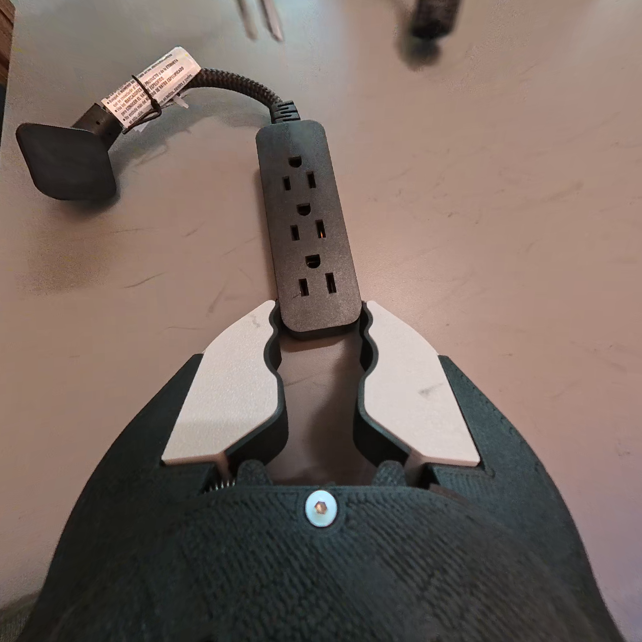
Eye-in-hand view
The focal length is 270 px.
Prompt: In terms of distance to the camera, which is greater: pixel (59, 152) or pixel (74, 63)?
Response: pixel (74, 63)

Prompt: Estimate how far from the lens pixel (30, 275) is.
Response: 15.1 centimetres

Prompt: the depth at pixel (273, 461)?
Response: 13.0 centimetres

